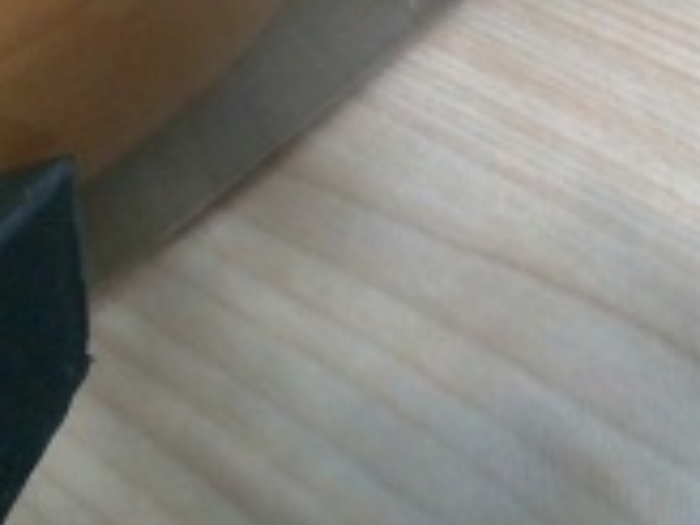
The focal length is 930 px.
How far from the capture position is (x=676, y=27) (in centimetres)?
16.3

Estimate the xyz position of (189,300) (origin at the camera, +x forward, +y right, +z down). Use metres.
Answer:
(0.137, -0.023, 0.005)

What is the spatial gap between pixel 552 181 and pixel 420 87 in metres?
0.03

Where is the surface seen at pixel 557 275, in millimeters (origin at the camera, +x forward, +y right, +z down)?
(139, 31, 2)

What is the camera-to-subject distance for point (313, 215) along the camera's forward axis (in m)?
0.14

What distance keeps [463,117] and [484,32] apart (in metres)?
0.02

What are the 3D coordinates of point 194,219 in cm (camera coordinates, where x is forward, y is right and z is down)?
(14.4, -2.4, -0.7)

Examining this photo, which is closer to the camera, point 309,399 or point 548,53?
point 309,399

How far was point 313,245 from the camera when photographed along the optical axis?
141 mm

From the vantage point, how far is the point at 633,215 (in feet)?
0.47

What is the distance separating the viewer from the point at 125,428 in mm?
128

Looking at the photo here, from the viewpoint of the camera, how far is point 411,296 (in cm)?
13.7

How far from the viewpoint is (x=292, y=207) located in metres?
0.14

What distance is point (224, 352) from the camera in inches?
5.24

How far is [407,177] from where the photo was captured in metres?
0.15

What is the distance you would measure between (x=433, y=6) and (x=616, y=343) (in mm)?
69

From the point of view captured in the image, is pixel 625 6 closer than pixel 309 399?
No

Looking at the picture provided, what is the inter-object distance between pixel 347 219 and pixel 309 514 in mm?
44

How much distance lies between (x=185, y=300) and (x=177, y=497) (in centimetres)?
2.8

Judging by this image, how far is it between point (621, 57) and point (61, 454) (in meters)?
0.11

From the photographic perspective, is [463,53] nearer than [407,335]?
No
